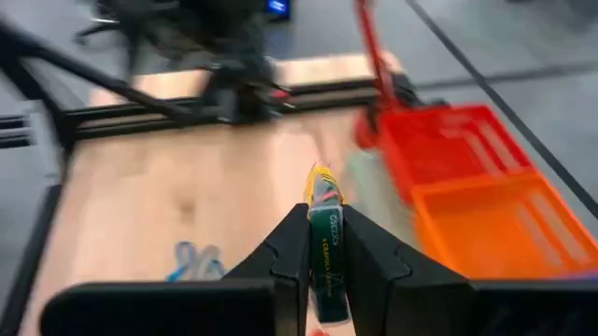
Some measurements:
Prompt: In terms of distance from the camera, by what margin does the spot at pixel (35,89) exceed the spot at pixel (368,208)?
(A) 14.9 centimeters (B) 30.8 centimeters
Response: (A)

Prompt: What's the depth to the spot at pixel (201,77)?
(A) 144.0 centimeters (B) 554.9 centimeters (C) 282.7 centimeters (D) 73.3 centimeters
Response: (D)

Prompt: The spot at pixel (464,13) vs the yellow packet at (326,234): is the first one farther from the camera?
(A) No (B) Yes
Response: (B)

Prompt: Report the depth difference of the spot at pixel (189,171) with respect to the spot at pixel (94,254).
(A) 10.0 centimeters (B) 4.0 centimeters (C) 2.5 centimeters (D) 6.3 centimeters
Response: (A)

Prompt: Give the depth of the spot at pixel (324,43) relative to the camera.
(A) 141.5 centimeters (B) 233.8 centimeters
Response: (B)

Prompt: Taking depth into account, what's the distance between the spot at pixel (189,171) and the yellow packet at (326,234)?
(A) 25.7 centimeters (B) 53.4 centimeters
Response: (B)

